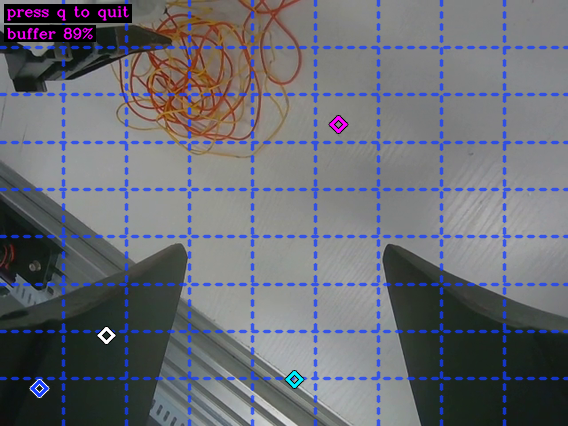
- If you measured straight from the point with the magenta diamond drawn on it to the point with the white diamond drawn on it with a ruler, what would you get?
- ~23.7 cm
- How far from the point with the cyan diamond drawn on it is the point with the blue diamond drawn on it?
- ~30.8 cm
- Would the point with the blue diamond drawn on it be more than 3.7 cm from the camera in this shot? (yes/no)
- Yes
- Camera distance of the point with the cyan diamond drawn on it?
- ~33.5 cm
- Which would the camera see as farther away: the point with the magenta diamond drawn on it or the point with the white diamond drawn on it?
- The point with the magenta diamond drawn on it
